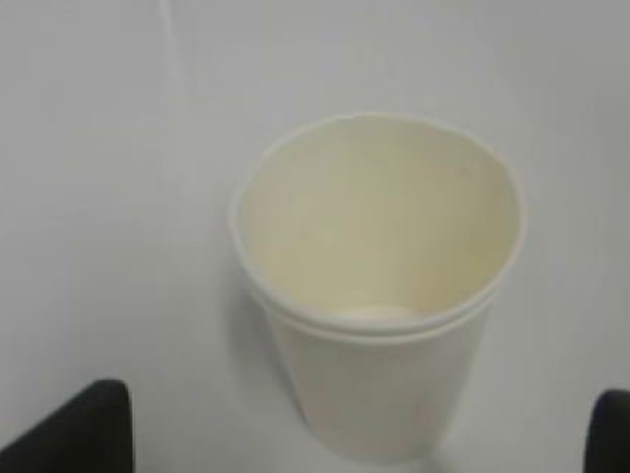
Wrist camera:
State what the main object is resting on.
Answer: The cup is on a plain, pale grey-white surface.
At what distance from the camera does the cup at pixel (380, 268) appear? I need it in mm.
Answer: That's 237 millimeters.
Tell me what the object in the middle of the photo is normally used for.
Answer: It is normally used for holding a drink.
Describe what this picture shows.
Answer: A plain off-white cup with nothing visible inside stands on a pale surface, with dark gripper tips at the lower edges of the view.
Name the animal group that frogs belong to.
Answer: Frogs are amphibians.
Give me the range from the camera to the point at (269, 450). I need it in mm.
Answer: Maybe 218 millimeters.
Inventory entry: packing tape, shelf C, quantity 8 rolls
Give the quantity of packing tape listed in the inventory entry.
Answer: The entry lists 8 rolls of packing tape.
